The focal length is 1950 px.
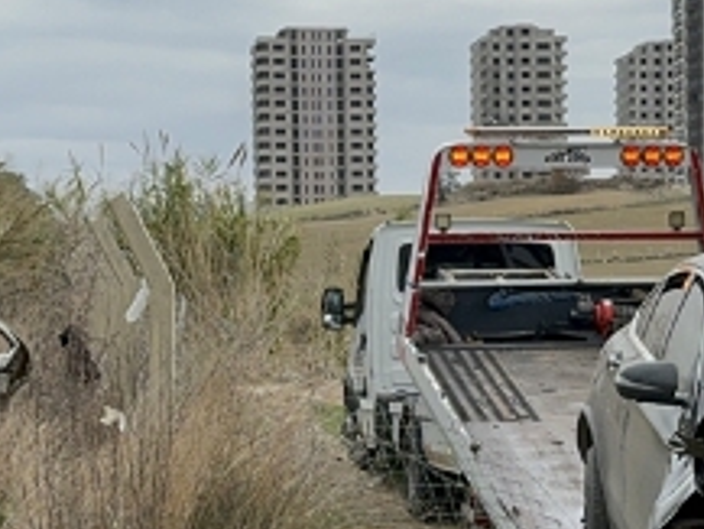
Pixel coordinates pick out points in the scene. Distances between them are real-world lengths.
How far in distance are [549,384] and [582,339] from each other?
1.47 meters

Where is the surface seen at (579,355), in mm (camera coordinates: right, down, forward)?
(1499, 599, 12821)

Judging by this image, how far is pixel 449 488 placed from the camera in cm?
1169

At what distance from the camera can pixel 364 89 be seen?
48.7 m

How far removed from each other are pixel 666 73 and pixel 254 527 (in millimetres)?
63166

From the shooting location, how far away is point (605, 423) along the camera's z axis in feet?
27.4

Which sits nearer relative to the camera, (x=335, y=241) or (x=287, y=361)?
(x=287, y=361)

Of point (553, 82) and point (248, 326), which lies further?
point (553, 82)

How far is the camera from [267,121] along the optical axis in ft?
148

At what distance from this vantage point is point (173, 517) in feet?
25.4

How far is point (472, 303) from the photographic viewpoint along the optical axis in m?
13.9

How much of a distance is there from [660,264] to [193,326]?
5.35 metres

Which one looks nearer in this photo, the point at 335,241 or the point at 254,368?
the point at 254,368

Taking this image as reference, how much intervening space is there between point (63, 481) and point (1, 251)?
14.0 metres

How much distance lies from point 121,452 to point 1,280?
44.3 ft

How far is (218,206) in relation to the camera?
23.8 meters

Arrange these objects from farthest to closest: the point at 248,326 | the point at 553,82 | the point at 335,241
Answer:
the point at 553,82 > the point at 335,241 > the point at 248,326

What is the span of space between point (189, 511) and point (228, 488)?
1.24 ft

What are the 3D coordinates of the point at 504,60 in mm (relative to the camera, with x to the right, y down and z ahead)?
(2749, -3685, 35206)

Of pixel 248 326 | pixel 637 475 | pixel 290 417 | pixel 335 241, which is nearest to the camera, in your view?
pixel 637 475

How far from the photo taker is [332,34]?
49194 millimetres

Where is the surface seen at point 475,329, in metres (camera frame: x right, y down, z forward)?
(0.87, 0.46, 13.77)

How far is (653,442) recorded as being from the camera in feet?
24.4
